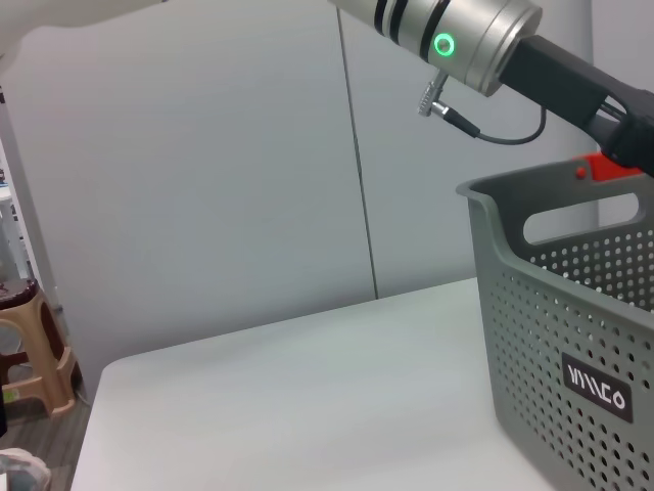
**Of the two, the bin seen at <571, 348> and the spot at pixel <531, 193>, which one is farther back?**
the spot at pixel <531, 193>

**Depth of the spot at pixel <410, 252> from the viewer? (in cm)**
85.9 cm

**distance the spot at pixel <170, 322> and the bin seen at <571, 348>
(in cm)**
58.2 cm

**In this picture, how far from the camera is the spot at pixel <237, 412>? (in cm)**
59.5 cm

